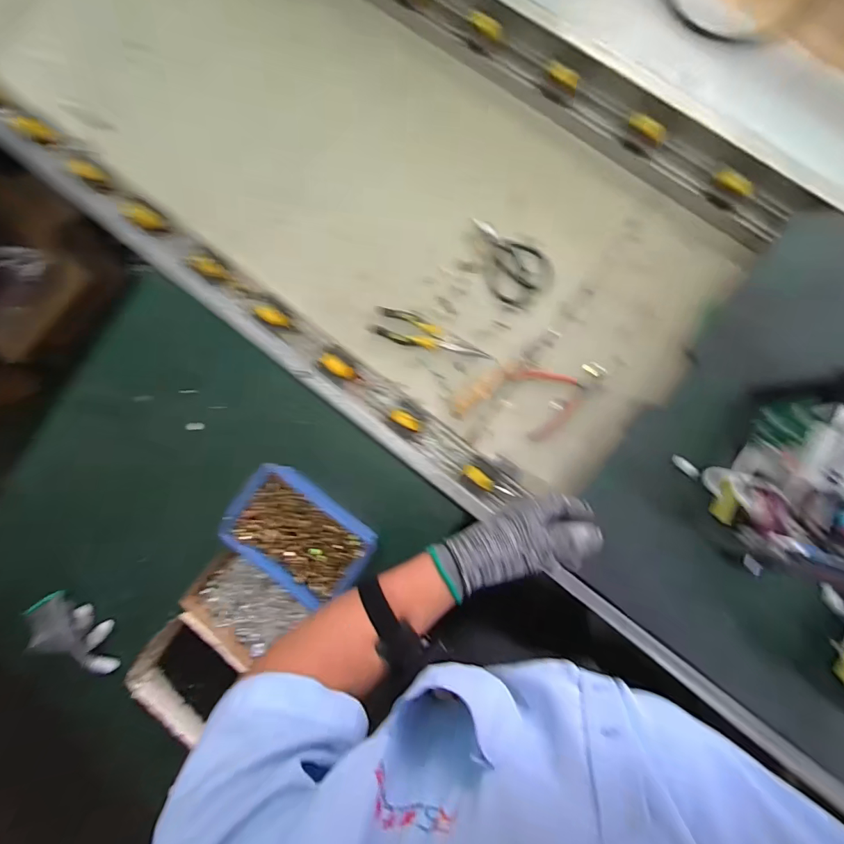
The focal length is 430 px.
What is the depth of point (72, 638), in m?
0.68
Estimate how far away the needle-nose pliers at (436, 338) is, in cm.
70.6
